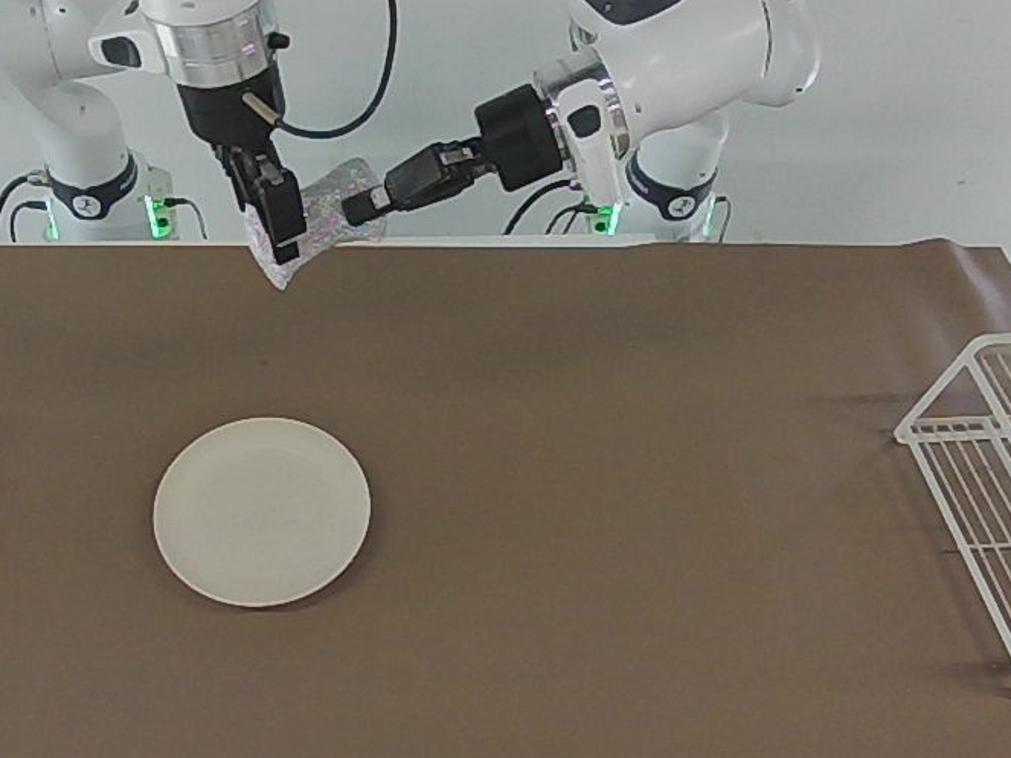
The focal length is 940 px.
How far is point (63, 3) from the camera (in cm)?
106.7
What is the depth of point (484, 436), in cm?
107.3
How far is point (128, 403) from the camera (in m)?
1.095
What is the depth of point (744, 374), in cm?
113.0
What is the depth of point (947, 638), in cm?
94.0
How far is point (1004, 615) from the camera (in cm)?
93.2
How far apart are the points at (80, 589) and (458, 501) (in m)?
0.405
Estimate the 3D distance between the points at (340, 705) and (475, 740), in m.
0.130
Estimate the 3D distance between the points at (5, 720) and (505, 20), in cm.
139.9
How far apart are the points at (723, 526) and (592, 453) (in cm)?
16.0
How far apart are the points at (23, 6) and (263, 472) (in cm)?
60.7
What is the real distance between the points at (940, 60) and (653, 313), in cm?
107.0
